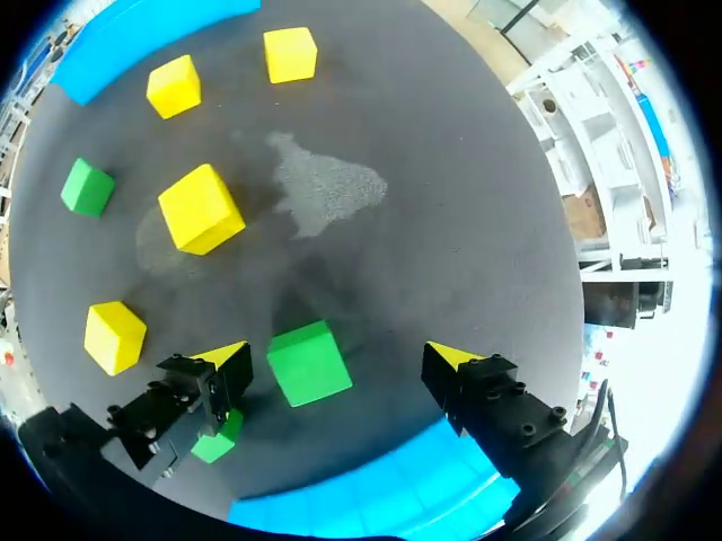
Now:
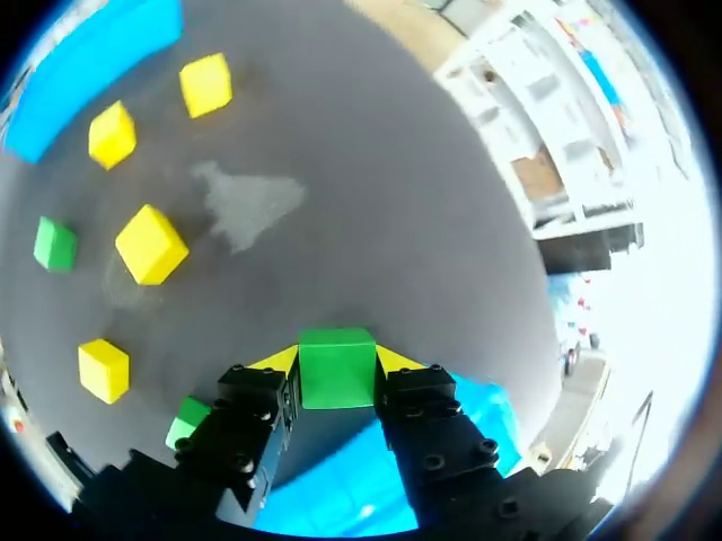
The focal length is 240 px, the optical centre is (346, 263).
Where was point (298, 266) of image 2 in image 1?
[368, 266]
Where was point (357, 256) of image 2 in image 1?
[430, 267]
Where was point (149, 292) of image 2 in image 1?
[187, 262]
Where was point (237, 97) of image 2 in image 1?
[320, 74]
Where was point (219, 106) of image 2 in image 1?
[303, 77]
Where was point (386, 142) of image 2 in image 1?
[470, 153]
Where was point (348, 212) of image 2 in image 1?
[428, 218]
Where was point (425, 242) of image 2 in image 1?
[495, 265]
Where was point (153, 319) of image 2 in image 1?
[185, 293]
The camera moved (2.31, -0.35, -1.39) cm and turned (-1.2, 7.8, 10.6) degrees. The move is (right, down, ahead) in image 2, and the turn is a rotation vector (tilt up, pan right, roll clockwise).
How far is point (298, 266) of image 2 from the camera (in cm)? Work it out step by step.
In image 1: (368, 266)
Lens distortion: small
Without the rotation = (368, 266) rotated by (1.2, -7.8, -10.6) degrees = (335, 260)
Parallax in x = 335 - 298 = 37 px
Pixels from centre = 335 - 346 = -11 px
Depth = (focal length × move right - pixels from centre × move ahead) / parallax = (240 × 2.31 - (-11) × (-1.39)) / 37 = (554.4 - 15.29) / 37 = 539.11 / 37 = 14.6 cm
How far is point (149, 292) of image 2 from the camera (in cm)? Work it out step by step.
In image 1: (187, 262)
Lens distortion: too large to triangulate
Estimated depth ≈ 11.3 cm
